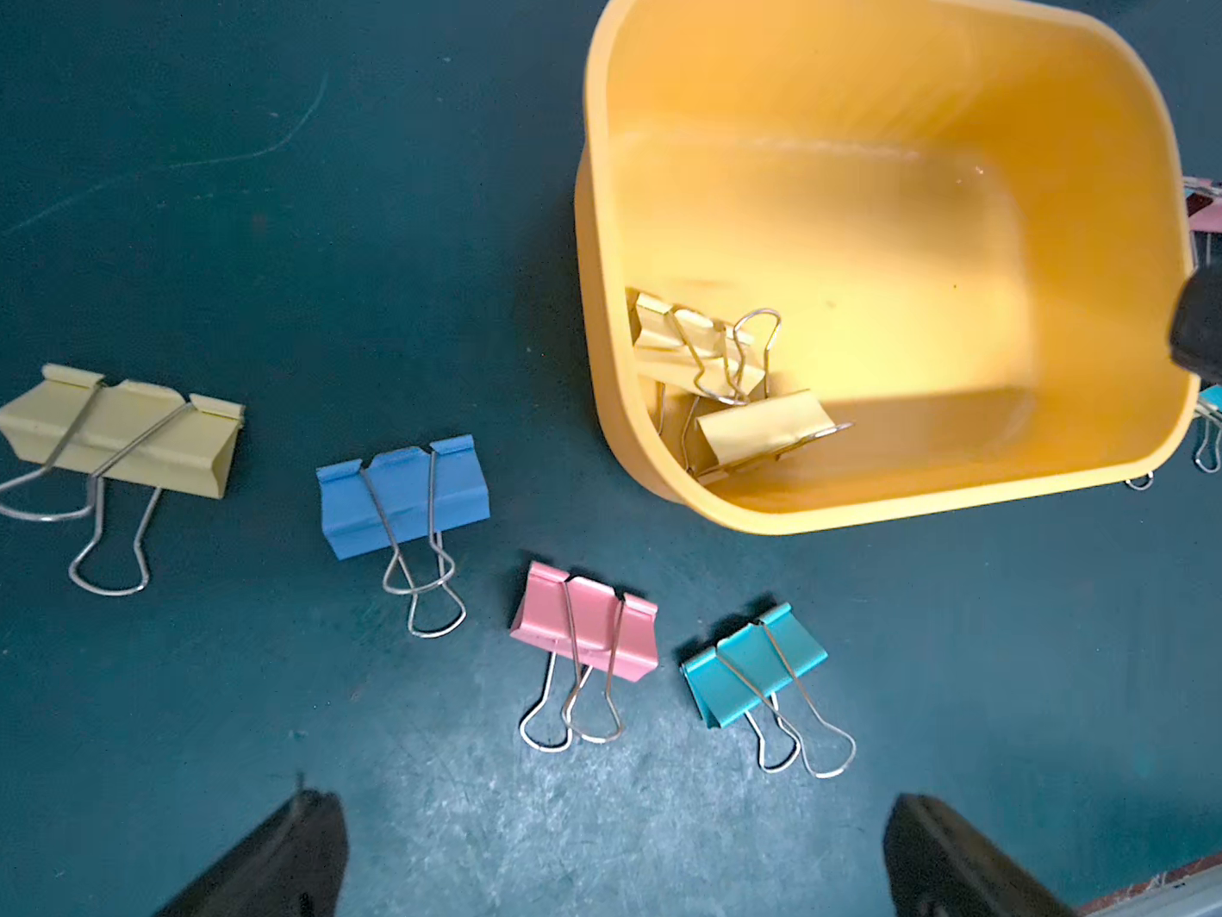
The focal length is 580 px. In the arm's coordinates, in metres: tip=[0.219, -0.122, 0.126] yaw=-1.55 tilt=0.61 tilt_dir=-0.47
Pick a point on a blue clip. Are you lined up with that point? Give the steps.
Blue clip: at (397, 471)
Where the gripper would land if it went straight down: (514, 671)
Gap right in the image ~ -0.040 m
Gap up in the image ~ 0.066 m
Image right, in the arm's axes = (cos(yaw), sin(yaw)) = (cos(-1.55), sin(-1.55)) = (0.021, -1.000)
Image up, in the arm's axes = (-sin(yaw), cos(yaw)) = (1.000, 0.021)
Move = gap right * image right + gap up * image up = -0.040 * (0.021, -1.000) + 0.066 * (1.000, 0.021) = (0.065, 0.041) m
New position = tip + move = (0.219, -0.122) + (0.065, 0.041) = (0.284, -0.081) m
Distance to move = sqrt(0.065**2 + 0.041**2) = 0.077 m
Lined up (within 0.02 m)? 0.077 >= 0.02, so no
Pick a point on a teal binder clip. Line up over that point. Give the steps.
Teal binder clip: at (737, 673)
Where the gripper would land if it went straight down: (514, 671)
Gap right in the image ~ 0.084 m
Gap up in the image ~ -0.005 m
Image right, in the arm's axes = (cos(yaw), sin(yaw)) = (cos(-1.55), sin(-1.55)) = (0.021, -1.000)
Image up, in the arm's axes = (-sin(yaw), cos(yaw)) = (1.000, 0.021)
Move = gap right * image right + gap up * image up = 0.084 * (0.021, -1.000) + (-0.005) * (1.000, 0.021) = (-0.003, -0.084) m
New position = tip + move = (0.219, -0.122) + (-0.003, -0.084) = (0.216, -0.206) m
Distance to move = sqrt((-0.003)**2 + (-0.084)**2) = 0.084 m
Lined up to begin with (within 0.02 m)? 0.084 >= 0.02, so no
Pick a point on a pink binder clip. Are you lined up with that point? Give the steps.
Pink binder clip: at (576, 619)
Where the gripper would land if it went straight down: (514, 671)
Gap right in the image ~ 0.019 m
Gap up in the image ~ 0.019 m
Image right, in the arm's axes = (cos(yaw), sin(yaw)) = (cos(-1.55), sin(-1.55)) = (0.021, -1.000)
Image up, in the arm's axes = (-sin(yaw), cos(yaw)) = (1.000, 0.021)
Move = gap right * image right + gap up * image up = 0.019 * (0.021, -1.000) + 0.019 * (1.000, 0.021) = (0.019, -0.019) m
New position = tip + move = (0.219, -0.122) + (0.019, -0.019) = (0.238, -0.141) m
Distance to move = sqrt(0.019**2 + (-0.019)**2) = 0.027 m
Lined up (within 0.02 m)? 0.027 >= 0.02, so no
